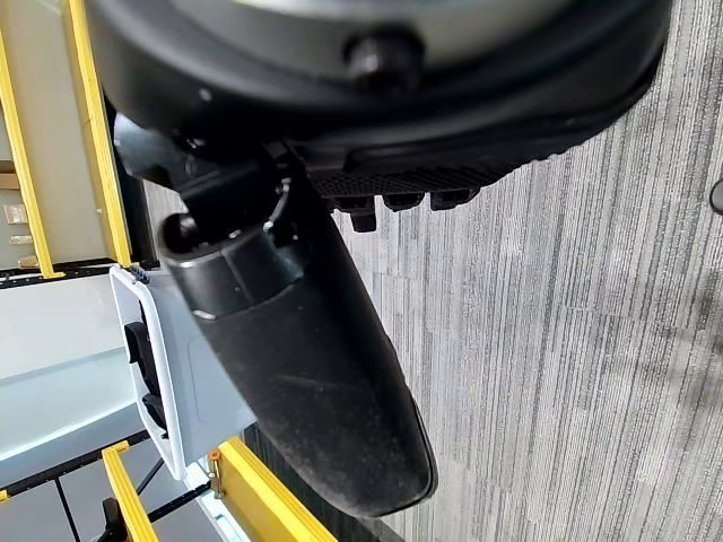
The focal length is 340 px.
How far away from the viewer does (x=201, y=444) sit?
941 millimetres

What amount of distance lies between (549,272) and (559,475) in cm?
41.1

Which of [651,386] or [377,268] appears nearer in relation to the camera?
[651,386]

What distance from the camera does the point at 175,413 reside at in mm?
811

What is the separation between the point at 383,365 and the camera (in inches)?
3.54

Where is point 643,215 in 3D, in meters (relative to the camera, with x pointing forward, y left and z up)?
(0.497, -0.412, 0.097)

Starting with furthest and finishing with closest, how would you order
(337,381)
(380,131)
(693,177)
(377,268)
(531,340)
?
(377,268)
(531,340)
(693,177)
(337,381)
(380,131)

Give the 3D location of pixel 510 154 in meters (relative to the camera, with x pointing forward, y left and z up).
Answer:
(0.067, -0.029, 0.025)

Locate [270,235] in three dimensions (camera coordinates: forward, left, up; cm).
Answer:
(6.7, 1.8, 0.9)

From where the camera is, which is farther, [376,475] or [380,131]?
[376,475]

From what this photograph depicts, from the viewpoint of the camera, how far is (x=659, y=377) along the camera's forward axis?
0.53 meters

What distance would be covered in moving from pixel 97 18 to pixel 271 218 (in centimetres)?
3.7

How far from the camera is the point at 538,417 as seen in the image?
2.242 feet

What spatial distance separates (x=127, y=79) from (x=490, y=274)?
0.71m

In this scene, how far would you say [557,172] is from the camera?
22.32 inches

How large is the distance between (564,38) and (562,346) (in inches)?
26.88

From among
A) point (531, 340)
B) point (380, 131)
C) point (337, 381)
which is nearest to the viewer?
point (380, 131)

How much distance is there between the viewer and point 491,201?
2.158ft

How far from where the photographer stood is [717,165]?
0.43 meters

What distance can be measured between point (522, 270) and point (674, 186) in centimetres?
24.3

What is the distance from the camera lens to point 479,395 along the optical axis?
0.78 m

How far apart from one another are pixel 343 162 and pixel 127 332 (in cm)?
110.8
